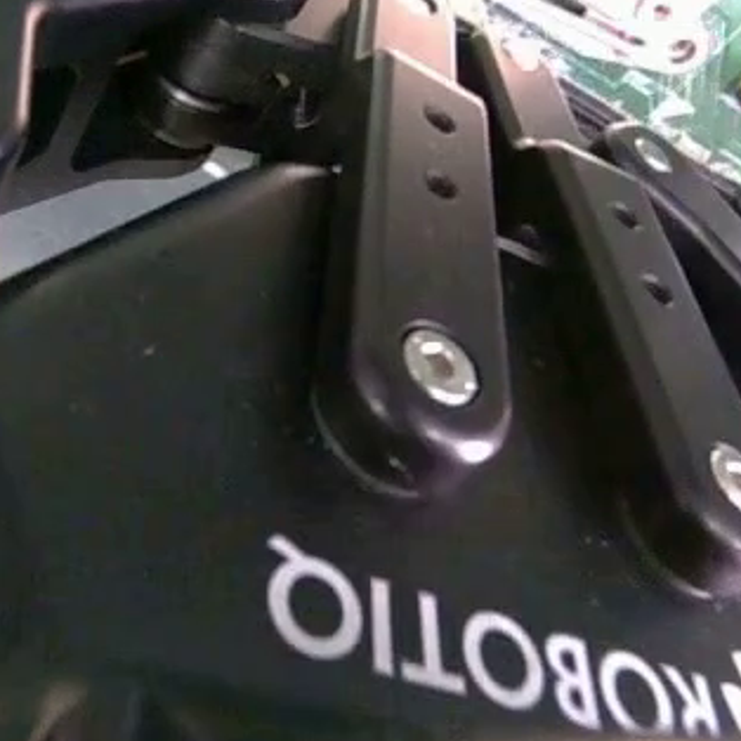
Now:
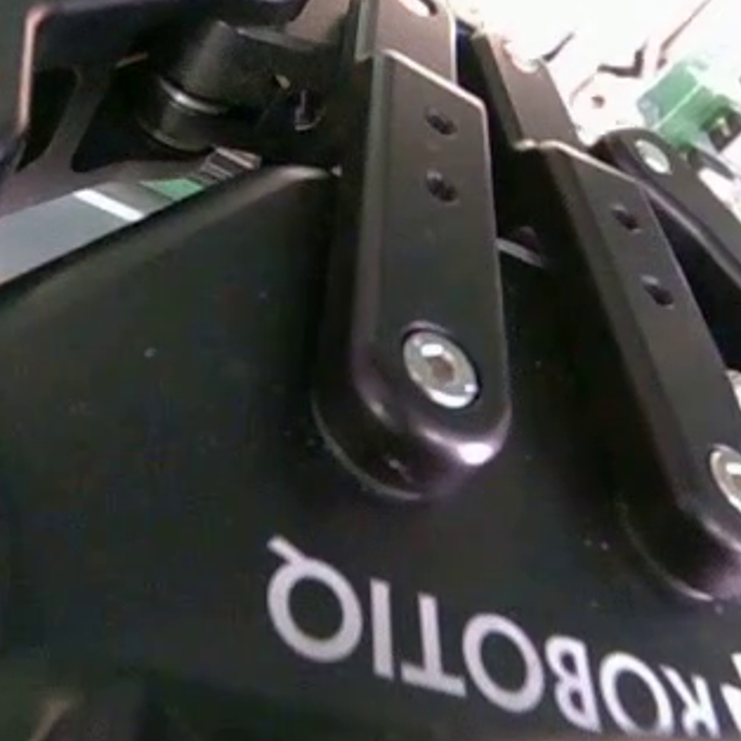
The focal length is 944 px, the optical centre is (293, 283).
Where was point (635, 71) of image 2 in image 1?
out of view
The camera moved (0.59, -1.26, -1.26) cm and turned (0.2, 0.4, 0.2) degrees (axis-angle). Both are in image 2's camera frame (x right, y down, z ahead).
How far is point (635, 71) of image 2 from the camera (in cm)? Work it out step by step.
Match in image 1: out of view, so can't triangulate
Depth by eye: about 17.3 cm
